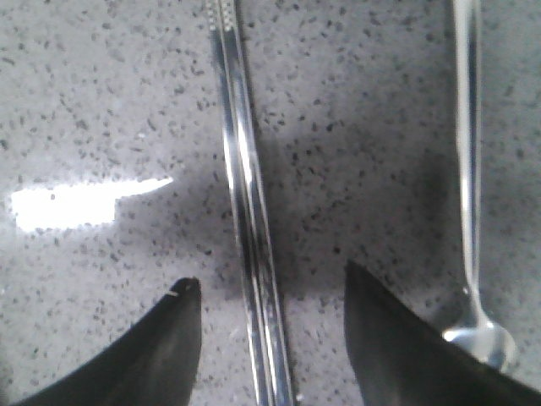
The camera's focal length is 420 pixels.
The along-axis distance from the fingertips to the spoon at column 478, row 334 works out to 26mm.
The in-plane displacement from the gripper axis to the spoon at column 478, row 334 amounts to 72mm to the right and 29mm down.
